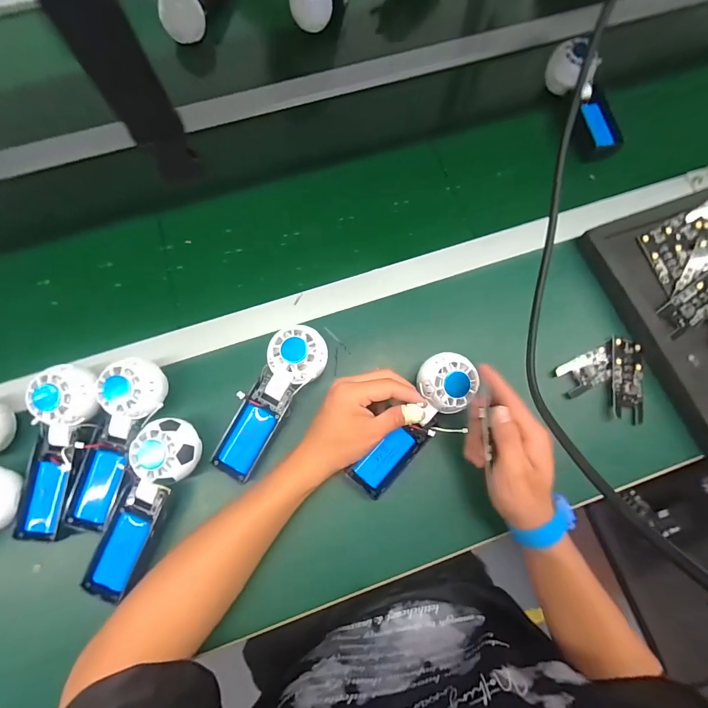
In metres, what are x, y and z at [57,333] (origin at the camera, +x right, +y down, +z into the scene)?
(-0.374, -0.026, 0.449)

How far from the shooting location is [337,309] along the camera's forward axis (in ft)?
1.462

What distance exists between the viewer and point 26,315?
0.443 metres

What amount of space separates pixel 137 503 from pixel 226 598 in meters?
0.126

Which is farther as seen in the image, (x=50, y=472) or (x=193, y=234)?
(x=193, y=234)

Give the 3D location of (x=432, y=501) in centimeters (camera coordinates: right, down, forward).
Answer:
(9.2, 17.3, 42.0)

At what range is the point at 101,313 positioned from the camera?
0.451 m

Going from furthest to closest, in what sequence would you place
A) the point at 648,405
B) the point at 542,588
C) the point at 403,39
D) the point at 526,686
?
the point at 403,39
the point at 648,405
the point at 542,588
the point at 526,686

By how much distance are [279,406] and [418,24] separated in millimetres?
772

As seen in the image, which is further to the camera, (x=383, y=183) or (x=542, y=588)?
(x=383, y=183)

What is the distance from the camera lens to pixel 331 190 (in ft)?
1.609

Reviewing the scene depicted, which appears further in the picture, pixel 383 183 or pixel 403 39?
pixel 403 39

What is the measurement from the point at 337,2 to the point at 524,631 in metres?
0.904

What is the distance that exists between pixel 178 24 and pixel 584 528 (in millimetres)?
1036

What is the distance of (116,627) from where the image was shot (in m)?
0.295

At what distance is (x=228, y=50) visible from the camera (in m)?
0.619

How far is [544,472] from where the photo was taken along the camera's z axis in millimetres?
312

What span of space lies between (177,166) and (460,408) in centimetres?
31.3

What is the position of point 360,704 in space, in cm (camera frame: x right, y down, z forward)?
(0.6, 30.6, 31.2)

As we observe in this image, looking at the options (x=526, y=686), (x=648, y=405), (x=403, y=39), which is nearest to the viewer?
(x=526, y=686)

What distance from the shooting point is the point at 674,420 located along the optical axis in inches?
16.32

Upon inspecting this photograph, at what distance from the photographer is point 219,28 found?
605 mm

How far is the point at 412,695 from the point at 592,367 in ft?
1.256
